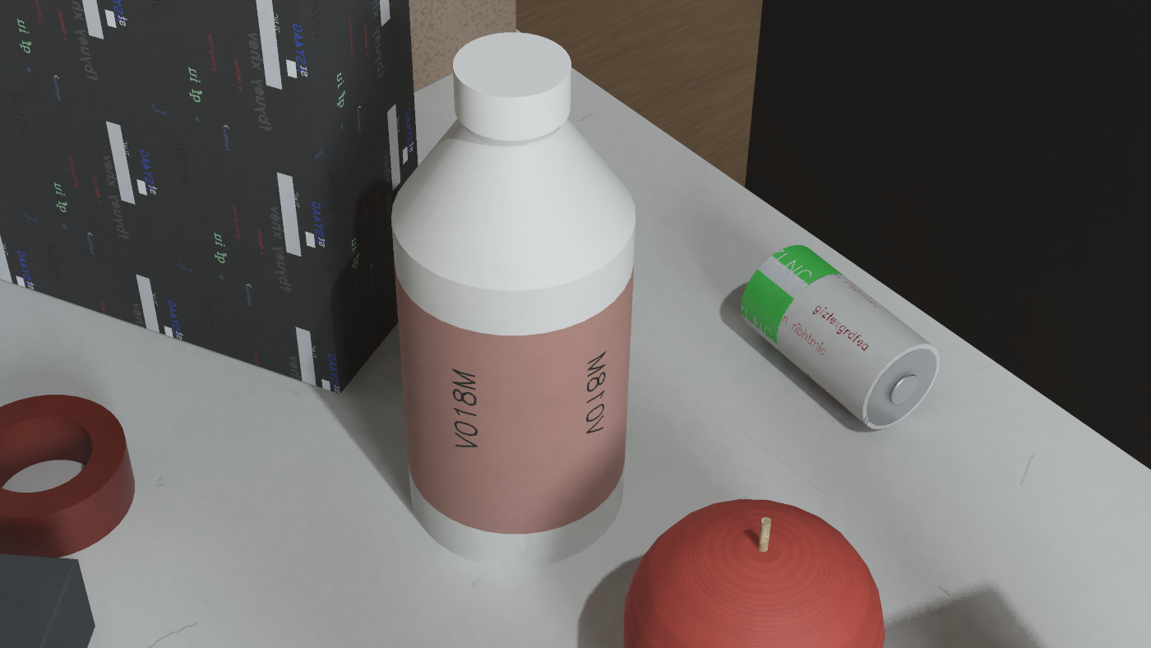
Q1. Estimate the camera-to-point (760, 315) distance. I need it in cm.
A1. 58.2 cm

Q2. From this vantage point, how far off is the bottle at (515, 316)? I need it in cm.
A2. 45.7 cm

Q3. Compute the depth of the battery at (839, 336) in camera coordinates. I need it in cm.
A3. 55.9 cm

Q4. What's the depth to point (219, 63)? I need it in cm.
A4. 50.7 cm

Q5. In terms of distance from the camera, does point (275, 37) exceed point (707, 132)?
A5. No

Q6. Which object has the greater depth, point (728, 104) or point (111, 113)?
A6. Point (728, 104)

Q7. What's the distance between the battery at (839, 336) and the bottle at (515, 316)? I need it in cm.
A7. 14.2 cm

